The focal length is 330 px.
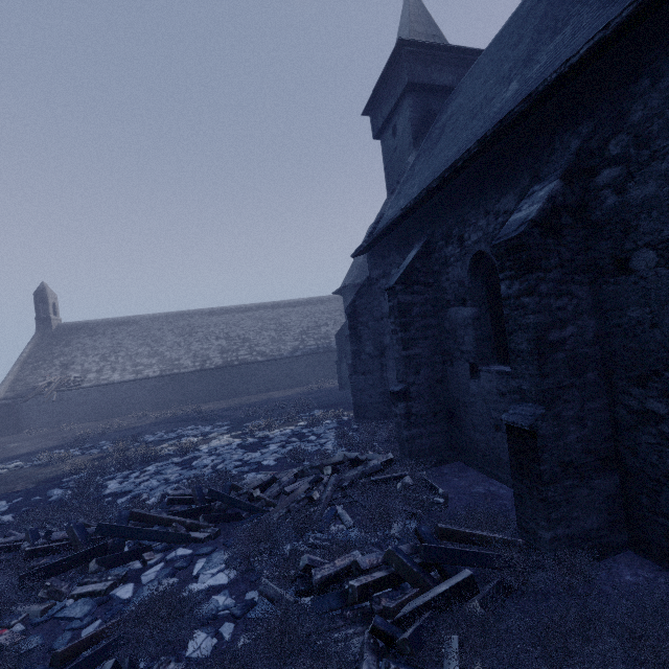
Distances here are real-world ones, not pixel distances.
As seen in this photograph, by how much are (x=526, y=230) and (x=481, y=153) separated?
283 cm

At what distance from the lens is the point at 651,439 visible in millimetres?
4617

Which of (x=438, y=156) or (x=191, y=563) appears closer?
(x=191, y=563)

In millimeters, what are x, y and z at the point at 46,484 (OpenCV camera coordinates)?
(-10594, 5518, 12305)

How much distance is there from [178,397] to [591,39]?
31324 mm

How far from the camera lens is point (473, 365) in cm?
816

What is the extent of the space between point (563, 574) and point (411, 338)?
560cm

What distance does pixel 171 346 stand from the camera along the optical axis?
31.3 metres

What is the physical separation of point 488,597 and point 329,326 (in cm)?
3123

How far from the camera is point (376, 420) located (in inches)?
543

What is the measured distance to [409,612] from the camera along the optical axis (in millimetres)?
4020

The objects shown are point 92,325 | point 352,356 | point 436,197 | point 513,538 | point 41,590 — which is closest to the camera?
point 513,538

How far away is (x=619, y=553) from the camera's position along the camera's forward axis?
16.6ft

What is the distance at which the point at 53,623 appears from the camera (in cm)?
525

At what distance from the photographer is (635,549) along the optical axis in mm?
5012

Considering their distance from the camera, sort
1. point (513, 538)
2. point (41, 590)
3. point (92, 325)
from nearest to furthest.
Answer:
point (513, 538) → point (41, 590) → point (92, 325)

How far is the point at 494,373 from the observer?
7453 mm

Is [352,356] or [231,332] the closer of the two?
[352,356]

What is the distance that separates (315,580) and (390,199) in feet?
43.3

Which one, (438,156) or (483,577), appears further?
(438,156)

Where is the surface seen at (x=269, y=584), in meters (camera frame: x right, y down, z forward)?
(-0.99, 3.79, 5.06)

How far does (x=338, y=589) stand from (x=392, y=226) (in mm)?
9302

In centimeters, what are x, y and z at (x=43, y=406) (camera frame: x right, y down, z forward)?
(-2316, 570, 2661)
